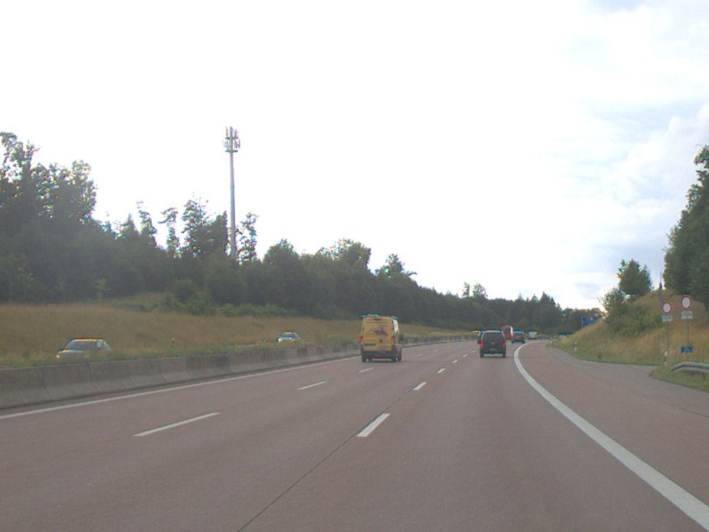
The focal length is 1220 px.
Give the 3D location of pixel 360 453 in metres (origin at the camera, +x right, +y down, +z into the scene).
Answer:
(0.09, 2.42, 16.60)

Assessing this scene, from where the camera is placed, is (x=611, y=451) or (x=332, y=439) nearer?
(x=611, y=451)

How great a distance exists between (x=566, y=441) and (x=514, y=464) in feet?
11.9

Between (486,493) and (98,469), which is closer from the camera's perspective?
(486,493)

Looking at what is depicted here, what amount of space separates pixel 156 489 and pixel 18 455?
4372mm

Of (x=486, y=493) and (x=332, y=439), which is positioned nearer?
(x=486, y=493)

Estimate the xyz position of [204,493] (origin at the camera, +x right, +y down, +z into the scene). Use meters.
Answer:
(-1.50, 2.18, 12.44)

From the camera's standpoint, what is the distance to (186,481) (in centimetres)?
1340

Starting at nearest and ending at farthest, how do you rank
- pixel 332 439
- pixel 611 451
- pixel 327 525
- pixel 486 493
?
pixel 327 525 < pixel 486 493 < pixel 611 451 < pixel 332 439

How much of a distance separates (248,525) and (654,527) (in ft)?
11.1

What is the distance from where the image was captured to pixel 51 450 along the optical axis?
56.1 ft

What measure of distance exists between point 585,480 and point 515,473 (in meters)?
1.07

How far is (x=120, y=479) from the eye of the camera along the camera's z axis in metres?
13.7

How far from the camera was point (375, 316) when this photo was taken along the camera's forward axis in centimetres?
7124

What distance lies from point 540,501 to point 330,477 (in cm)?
302

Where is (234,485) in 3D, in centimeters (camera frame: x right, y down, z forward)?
(-126, 221, 1304)

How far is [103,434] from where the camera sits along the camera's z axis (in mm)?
19869

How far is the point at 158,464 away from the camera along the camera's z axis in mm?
15427

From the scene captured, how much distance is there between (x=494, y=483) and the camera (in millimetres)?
13212

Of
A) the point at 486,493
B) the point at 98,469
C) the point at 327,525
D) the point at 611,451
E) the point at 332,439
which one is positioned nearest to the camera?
the point at 327,525

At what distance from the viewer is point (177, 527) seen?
1014 cm

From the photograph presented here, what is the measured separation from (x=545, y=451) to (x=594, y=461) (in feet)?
4.70

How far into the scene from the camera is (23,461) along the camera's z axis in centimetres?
1590
